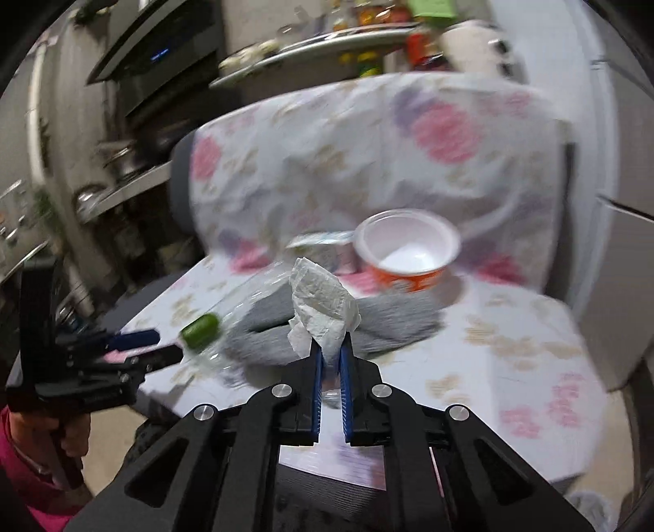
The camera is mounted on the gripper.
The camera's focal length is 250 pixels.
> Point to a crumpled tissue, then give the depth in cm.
x=322, y=303, 11 centimeters
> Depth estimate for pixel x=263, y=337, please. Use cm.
22
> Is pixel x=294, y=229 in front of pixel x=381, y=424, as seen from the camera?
No.
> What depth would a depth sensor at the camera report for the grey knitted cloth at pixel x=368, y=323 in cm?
27
